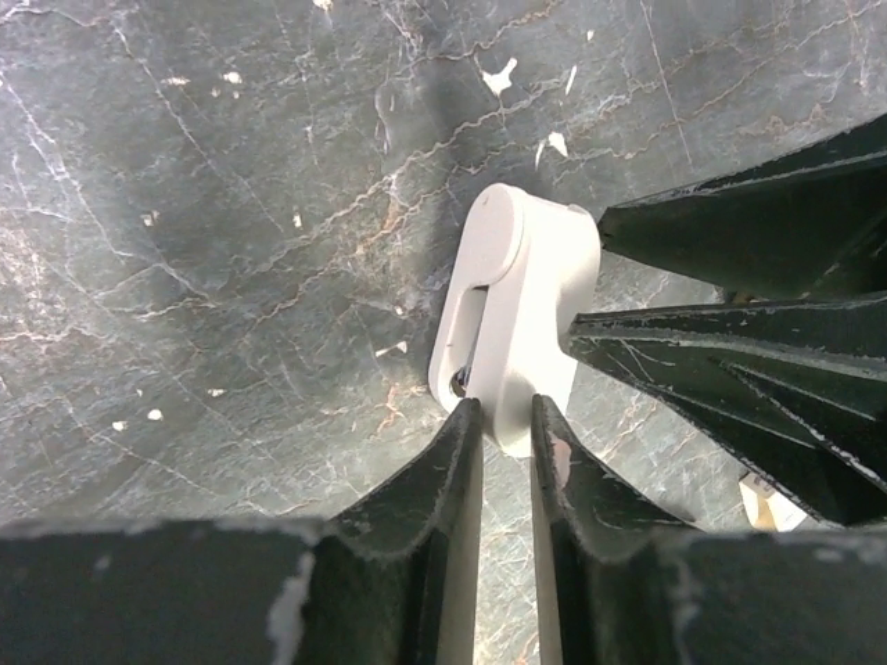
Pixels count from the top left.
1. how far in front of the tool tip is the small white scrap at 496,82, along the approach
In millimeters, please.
69 mm
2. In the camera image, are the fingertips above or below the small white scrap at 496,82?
below
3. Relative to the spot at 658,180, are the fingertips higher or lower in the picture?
lower
